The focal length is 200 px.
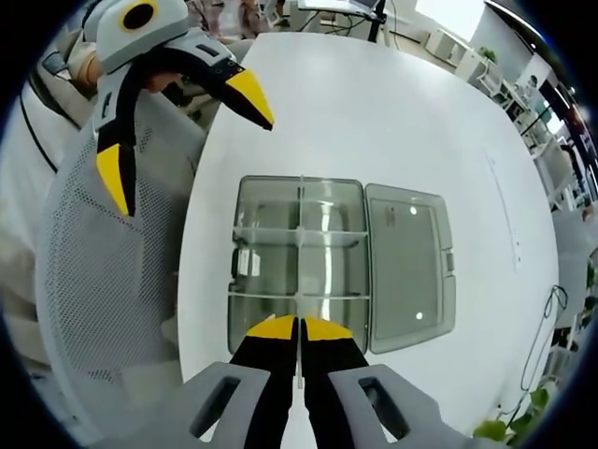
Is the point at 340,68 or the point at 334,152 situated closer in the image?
the point at 334,152

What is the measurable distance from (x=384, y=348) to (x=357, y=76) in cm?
45.9

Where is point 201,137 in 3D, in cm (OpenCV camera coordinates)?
(-14.6, -13.6, 24.4)

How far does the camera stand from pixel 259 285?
0.627 feet

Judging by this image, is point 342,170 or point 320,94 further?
point 320,94

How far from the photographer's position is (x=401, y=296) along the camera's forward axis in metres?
0.165

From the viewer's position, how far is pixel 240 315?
0.181m

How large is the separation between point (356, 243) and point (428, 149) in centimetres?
22.6

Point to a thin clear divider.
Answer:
(300, 262)

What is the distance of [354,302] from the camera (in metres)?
0.189

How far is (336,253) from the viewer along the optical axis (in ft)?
0.663

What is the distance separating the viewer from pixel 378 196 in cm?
19.0

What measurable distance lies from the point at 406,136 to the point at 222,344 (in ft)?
1.259

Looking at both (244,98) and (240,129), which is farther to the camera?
(240,129)

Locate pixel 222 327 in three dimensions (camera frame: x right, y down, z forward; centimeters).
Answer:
(-8.0, 10.4, 17.7)

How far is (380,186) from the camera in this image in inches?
7.32

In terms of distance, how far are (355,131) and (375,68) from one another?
26.8 centimetres

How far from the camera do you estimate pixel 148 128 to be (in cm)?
16.6
